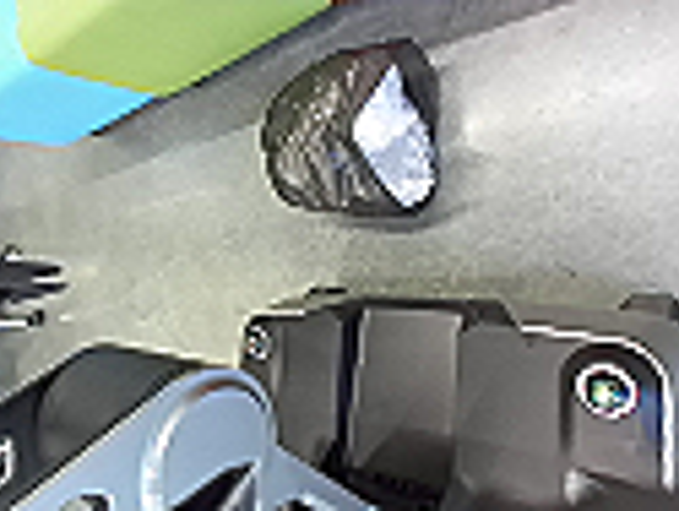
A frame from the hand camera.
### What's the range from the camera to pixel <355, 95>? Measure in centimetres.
80.6 cm

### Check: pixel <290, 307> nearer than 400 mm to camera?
no

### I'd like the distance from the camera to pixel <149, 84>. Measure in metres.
1.207 m

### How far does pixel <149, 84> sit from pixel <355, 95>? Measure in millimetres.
653 mm

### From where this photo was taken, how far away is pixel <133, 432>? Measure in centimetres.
28.8 cm

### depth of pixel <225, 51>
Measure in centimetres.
108.8 cm

